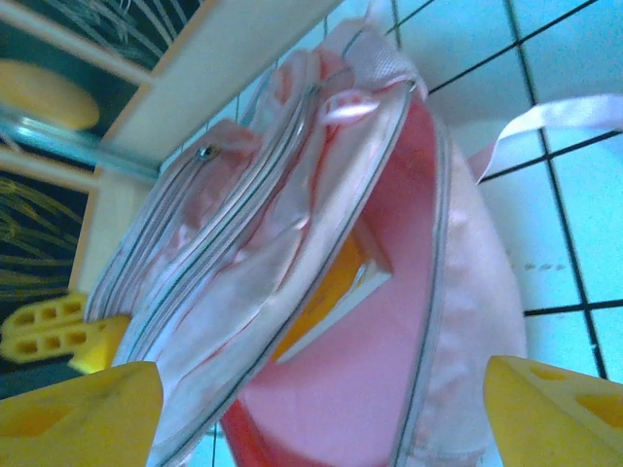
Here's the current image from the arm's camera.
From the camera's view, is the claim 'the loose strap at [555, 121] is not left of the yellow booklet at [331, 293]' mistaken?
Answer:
no
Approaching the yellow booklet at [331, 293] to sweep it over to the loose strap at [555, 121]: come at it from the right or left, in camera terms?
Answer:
left
